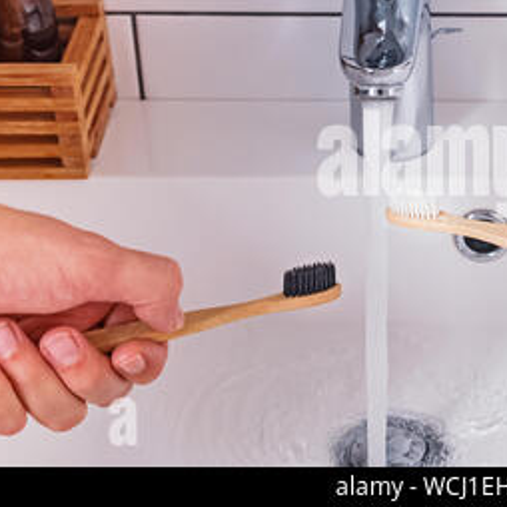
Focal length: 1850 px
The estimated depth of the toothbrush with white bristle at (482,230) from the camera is 37.9in.
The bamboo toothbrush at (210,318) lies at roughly 36.5in from the camera.
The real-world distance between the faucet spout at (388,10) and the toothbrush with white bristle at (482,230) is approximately 5.1in.
